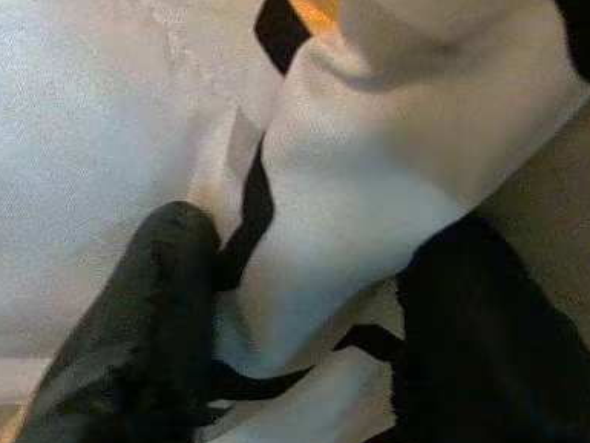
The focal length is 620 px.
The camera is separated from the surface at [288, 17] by 7 cm.
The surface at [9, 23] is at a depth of 8 cm.
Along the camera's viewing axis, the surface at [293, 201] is 7 cm out.
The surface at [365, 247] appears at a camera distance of 7 cm.
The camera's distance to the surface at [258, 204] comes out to 8 cm.
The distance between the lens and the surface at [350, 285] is 8 cm.
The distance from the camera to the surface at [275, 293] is 8 cm.
